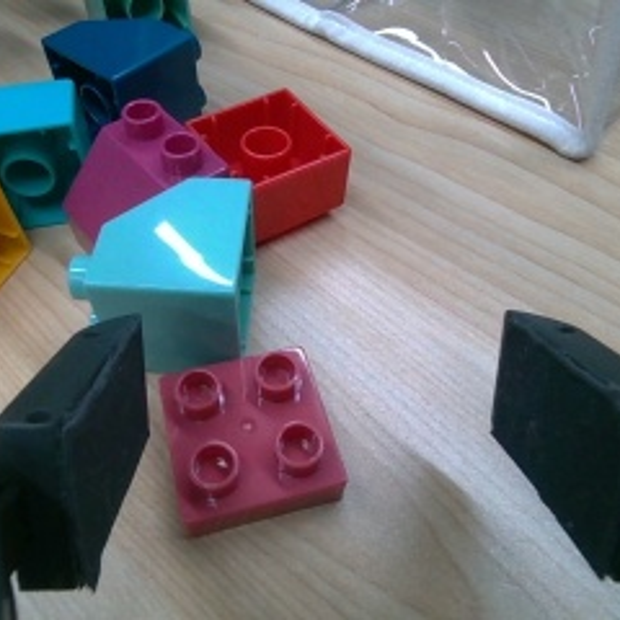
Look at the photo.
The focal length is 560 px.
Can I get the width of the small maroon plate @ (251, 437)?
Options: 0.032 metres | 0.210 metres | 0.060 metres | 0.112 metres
0.032 metres
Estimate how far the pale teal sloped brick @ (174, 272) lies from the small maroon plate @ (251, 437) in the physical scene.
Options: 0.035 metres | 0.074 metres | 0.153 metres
0.035 metres
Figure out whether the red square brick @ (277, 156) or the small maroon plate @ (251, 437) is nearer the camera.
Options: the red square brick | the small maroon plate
the small maroon plate
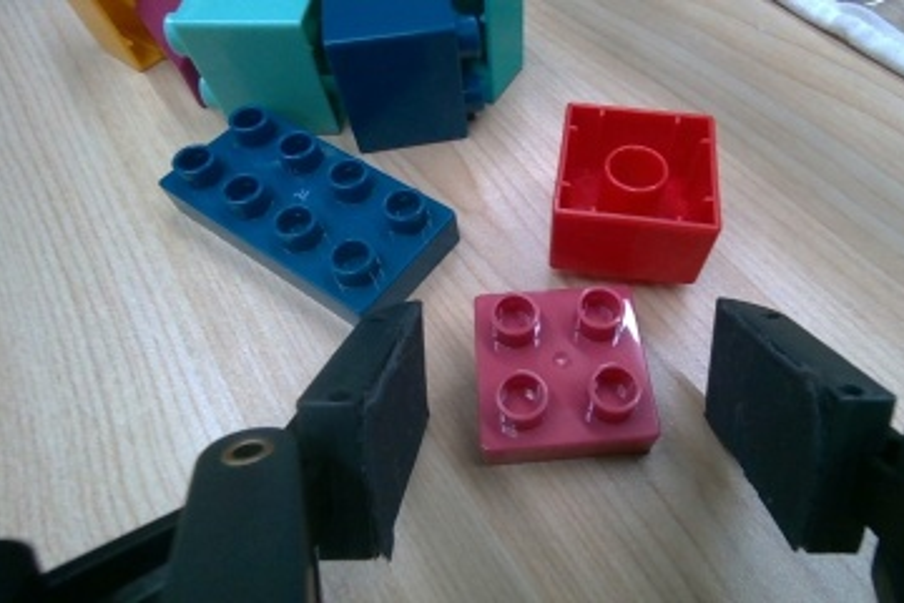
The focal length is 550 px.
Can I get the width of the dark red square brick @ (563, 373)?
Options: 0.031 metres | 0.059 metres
0.031 metres
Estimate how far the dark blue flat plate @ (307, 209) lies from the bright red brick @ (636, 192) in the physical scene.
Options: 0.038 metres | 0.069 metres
0.069 metres
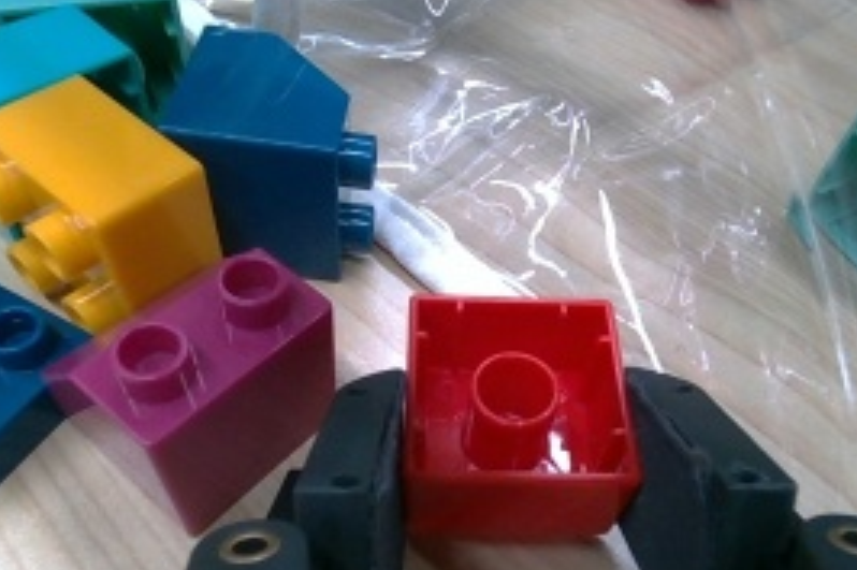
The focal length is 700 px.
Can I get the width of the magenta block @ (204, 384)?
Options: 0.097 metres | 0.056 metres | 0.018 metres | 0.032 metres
0.032 metres
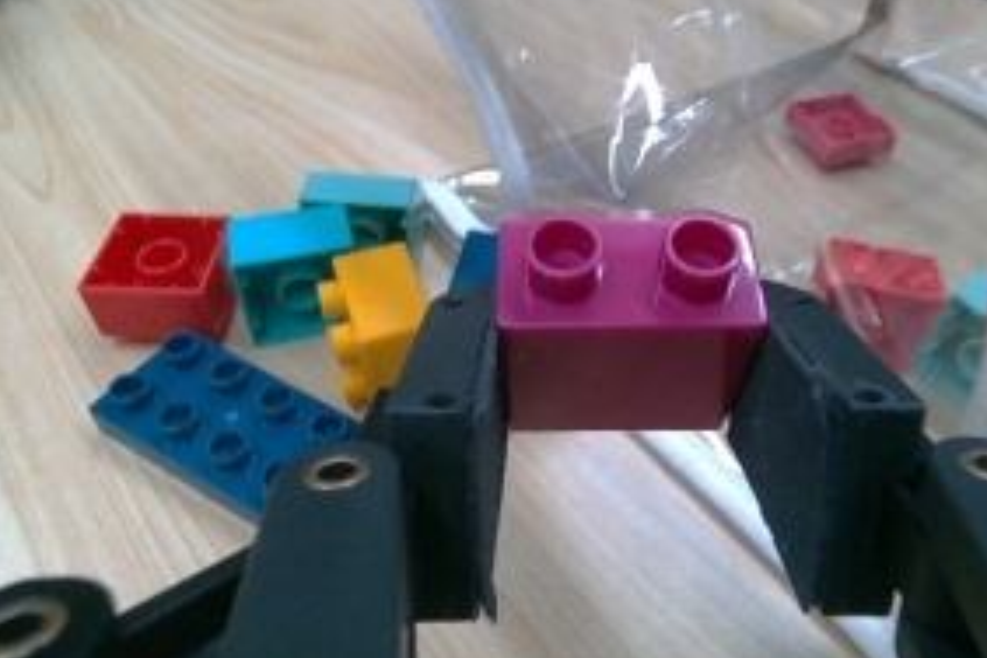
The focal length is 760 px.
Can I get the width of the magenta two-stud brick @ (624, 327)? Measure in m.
0.031 metres
